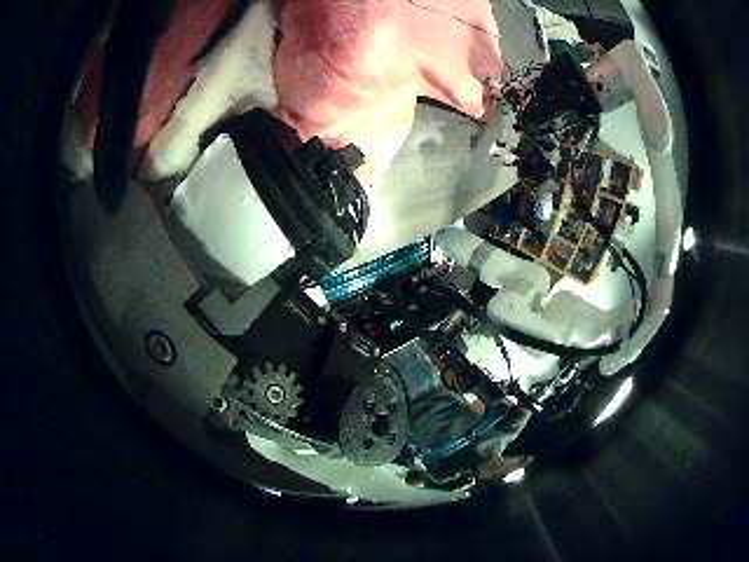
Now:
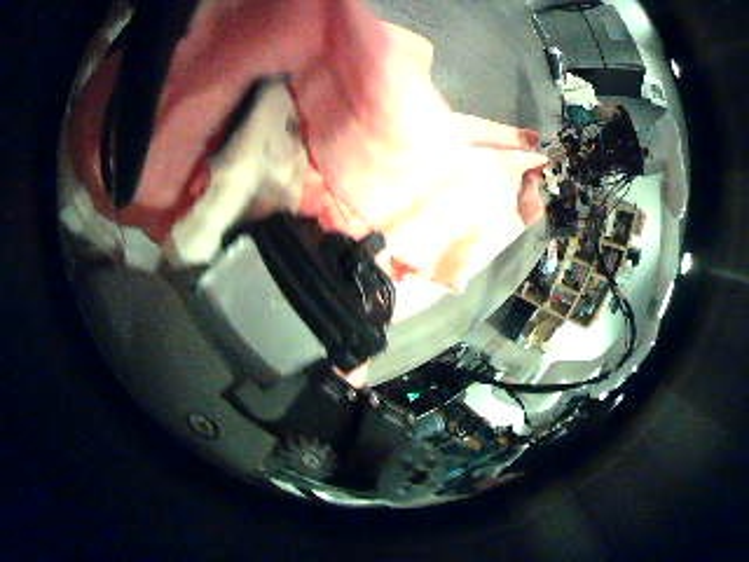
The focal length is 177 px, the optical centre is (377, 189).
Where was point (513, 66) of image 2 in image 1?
out of view
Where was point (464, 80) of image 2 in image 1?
out of view
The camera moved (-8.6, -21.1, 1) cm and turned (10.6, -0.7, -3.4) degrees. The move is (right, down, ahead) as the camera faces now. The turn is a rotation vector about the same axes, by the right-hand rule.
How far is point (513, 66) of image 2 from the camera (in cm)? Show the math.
Same point in image 1: out of view, so can't triangulate
Depth by eye ≈ 24.3 cm
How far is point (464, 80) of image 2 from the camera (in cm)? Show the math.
Same point in image 1: out of view, so can't triangulate
Depth by eye ≈ 18.6 cm
